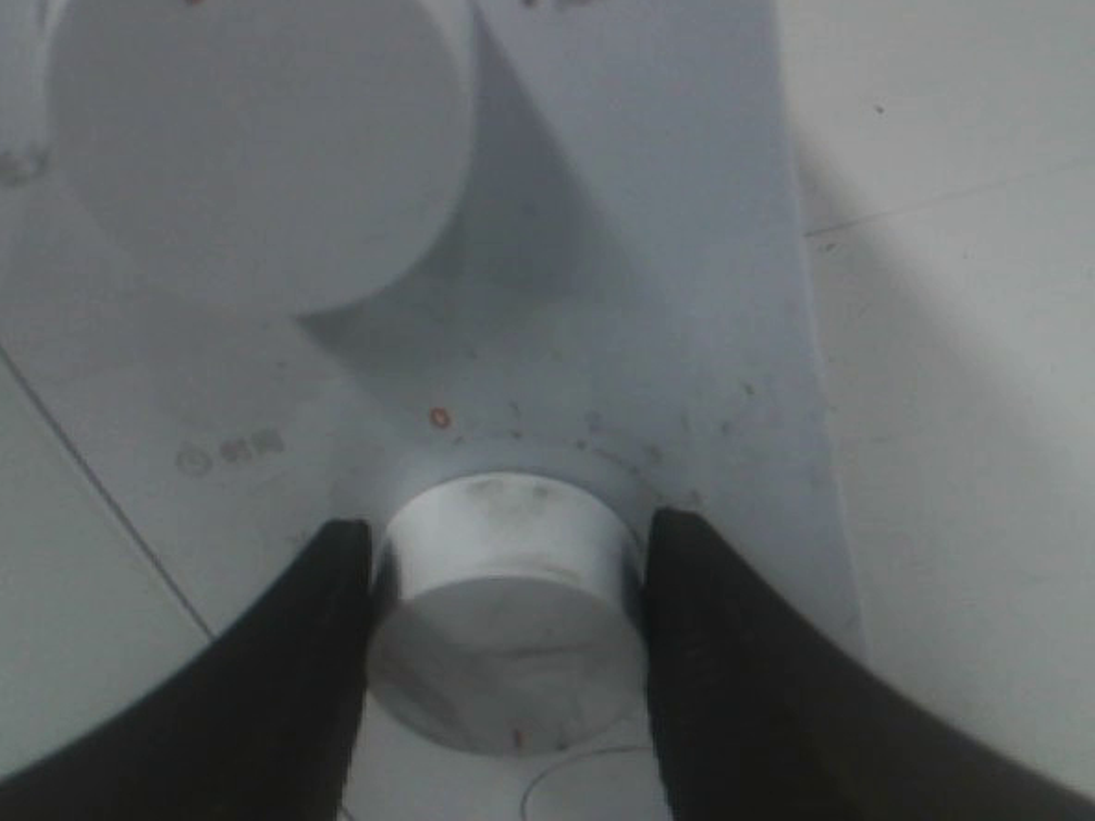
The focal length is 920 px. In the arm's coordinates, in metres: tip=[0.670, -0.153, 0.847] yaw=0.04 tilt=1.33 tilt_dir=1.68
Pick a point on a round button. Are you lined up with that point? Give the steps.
Round button: at (263, 91)
Where the gripper would land if lowered straight down: (504, 582)
Offset right in the picture ≈ -0.002 m
Offset up in the picture ≈ -0.006 m (measured in the arm's xy plane; from this camera angle, the point appears above the landing spot)
Picture right, in the arm's axes = (cos(yaw), sin(yaw)) = (cos(0.04), sin(0.04)) = (0.999, 0.040)
Picture up, in the arm's axes = (-sin(yaw), cos(yaw)) = (-0.040, 0.999)
Move = offset right × picture right + offset up × picture up = -0.002 × (0.999, 0.040) + (-0.006) × (-0.040, 0.999) = (-0.002, -0.006) m
Target = tip + move = (0.670, -0.153) + (-0.002, -0.006) = (0.668, -0.159) m
Distance to move = √((-0.002)² + (-0.006)²) = 0.006 m
Lined up (within 0.02 m)? 0.006 < 0.02, so yes
